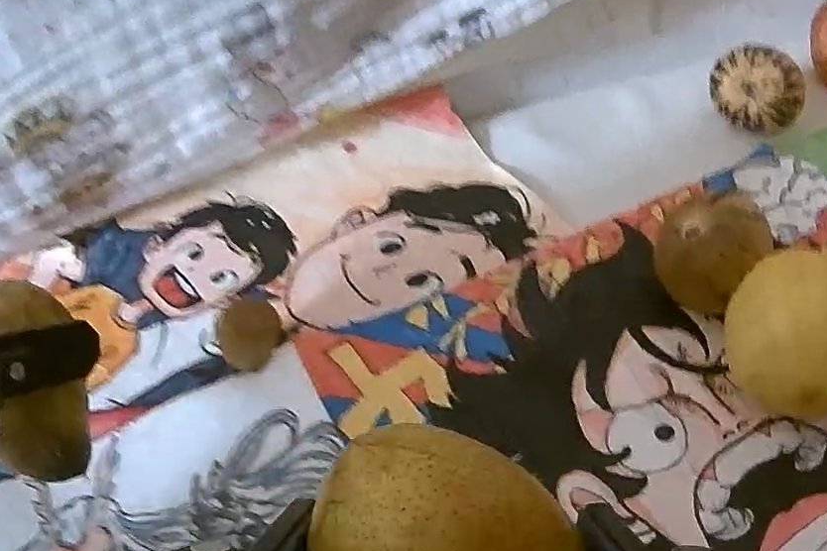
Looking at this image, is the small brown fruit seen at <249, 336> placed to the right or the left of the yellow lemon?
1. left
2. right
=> 1
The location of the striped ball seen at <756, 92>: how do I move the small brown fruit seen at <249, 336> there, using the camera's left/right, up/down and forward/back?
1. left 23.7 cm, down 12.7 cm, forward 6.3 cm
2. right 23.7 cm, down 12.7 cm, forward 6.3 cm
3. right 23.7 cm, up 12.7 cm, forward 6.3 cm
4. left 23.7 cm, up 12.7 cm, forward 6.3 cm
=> 3
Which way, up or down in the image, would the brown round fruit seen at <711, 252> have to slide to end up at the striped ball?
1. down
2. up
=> 2
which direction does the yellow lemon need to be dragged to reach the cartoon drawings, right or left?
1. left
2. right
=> 1
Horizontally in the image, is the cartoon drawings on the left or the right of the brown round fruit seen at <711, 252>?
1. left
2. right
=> 1
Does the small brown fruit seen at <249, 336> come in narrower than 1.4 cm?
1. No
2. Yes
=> 1
